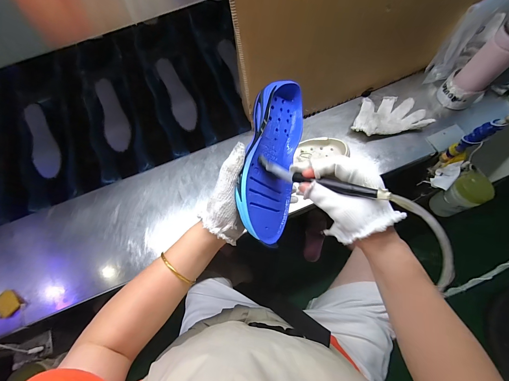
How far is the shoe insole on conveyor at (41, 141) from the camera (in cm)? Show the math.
Edge pixels: (36, 103), (50, 178)
Real size ≈ 20.3 cm
Size in pixels = √((50 - 36)² + (178 - 103)²) = 76 px
Focal length ≈ 250 px
Distance = focal length × real size / size in pixels = 250 × 20.3 / 76 = 66.8 cm
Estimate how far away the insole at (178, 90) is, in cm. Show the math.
Edge pixels: (165, 58), (192, 130)
Real size ≈ 20.9 cm
Size in pixels = √((192 - 165)² + (130 - 58)²) = 77 px
Distance = focal length × real size / size in pixels = 250 × 20.9 / 77 = 67.9 cm
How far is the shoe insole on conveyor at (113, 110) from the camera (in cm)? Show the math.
Edge pixels: (106, 78), (121, 152)
Real size ≈ 20.5 cm
Size in pixels = √((121 - 106)² + (152 - 78)²) = 76 px
Distance = focal length × real size / size in pixels = 250 × 20.5 / 76 = 67.4 cm
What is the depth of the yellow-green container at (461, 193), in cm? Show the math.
Edge pixels: (430, 209), (489, 180)
Real size ≈ 16.8 cm
Size in pixels = √((489 - 430)² + (209 - 180)²) = 66 px
Distance = focal length × real size / size in pixels = 250 × 16.8 / 66 = 63.6 cm
